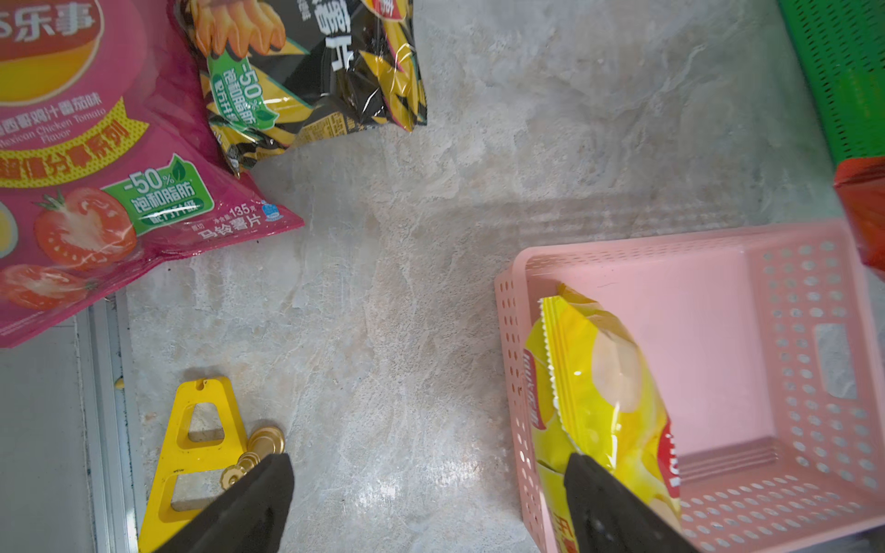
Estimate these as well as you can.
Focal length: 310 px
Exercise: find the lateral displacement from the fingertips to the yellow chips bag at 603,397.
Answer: Roughly 82 millimeters right.
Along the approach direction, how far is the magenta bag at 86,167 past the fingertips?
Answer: 152 millimeters ahead.
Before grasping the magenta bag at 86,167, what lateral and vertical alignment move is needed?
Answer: 224 millimeters left and 64 millimeters up, roughly.
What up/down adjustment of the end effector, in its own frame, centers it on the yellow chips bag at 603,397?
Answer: The gripper should go 21 millimeters down.
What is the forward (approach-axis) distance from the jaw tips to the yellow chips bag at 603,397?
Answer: 46 millimeters ahead.
